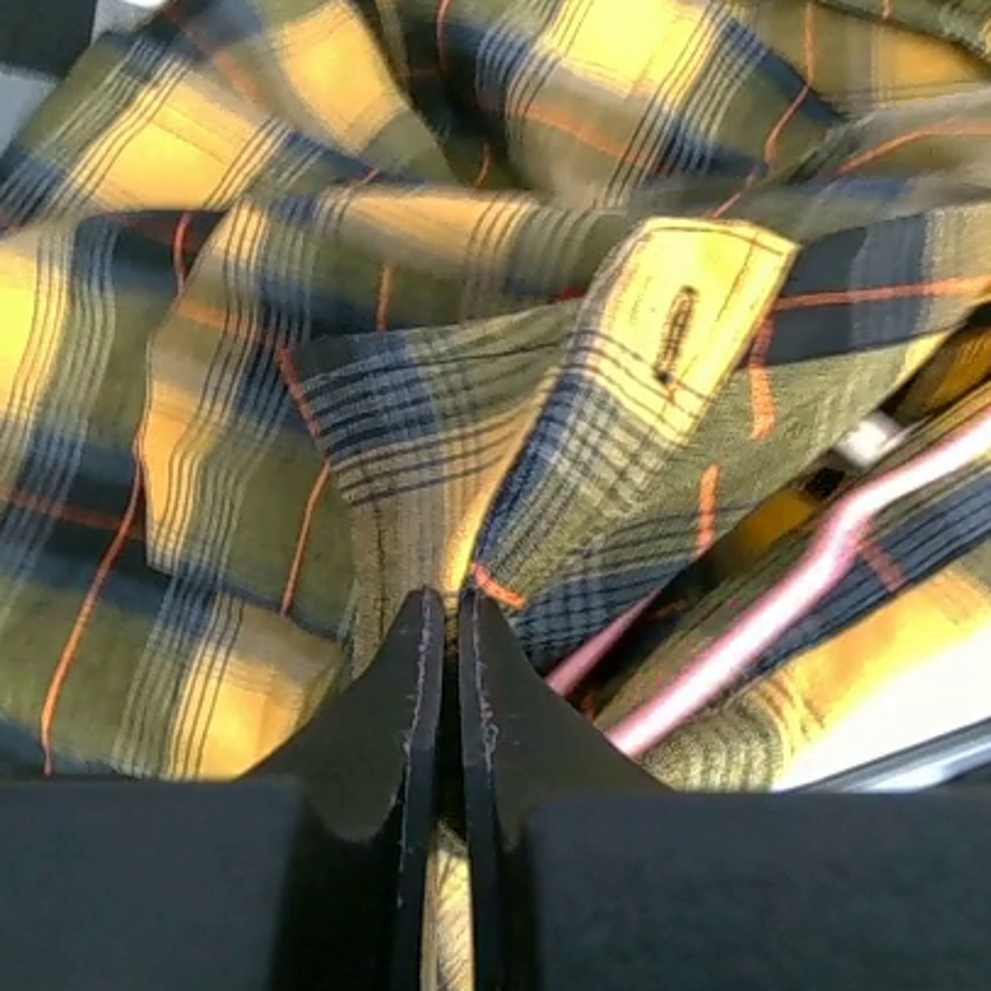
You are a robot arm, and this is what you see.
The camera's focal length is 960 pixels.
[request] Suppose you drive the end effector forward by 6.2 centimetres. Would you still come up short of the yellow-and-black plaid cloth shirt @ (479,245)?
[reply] yes
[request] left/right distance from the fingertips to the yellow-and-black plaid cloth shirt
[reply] 0.3 centimetres right
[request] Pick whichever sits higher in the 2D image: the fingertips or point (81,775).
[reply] the fingertips
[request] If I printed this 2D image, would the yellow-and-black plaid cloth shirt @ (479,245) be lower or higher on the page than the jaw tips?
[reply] higher
